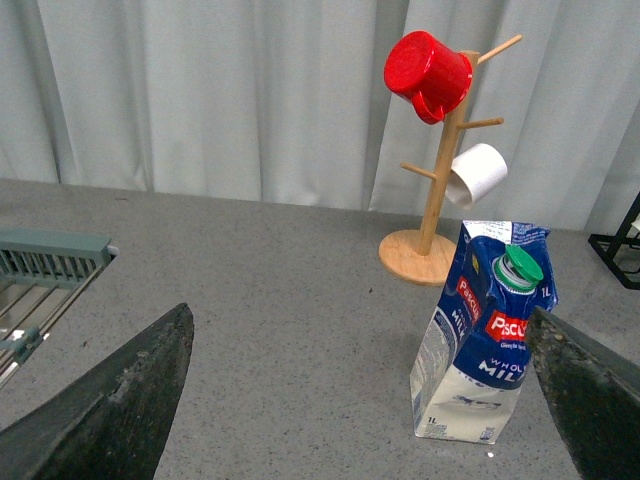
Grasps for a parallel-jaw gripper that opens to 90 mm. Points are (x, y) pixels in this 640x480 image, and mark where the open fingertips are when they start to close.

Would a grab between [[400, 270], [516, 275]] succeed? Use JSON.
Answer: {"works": false, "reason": "finger_hits_object"}

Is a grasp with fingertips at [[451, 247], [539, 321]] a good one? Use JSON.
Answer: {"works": true}

